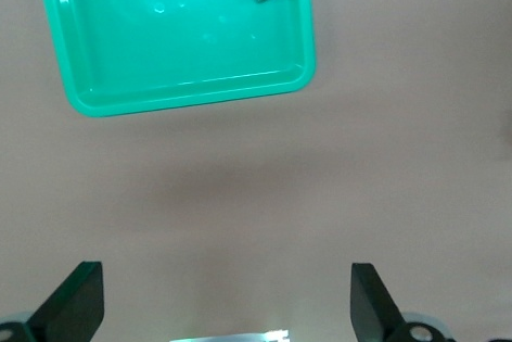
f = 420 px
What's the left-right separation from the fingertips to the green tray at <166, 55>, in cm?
The side offset from the fingertips to the green tray at <166, 55> works out to 11.1 cm left.
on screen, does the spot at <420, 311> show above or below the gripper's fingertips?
The spot at <420, 311> appears below the gripper's fingertips in the frame.
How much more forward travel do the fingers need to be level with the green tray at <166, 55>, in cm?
Looking down the gripper's axis, the fingertips are behind the green tray at <166, 55> by 42.1 cm.
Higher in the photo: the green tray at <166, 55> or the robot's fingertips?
In the photo, the green tray at <166, 55> appears higher than the robot's fingertips.
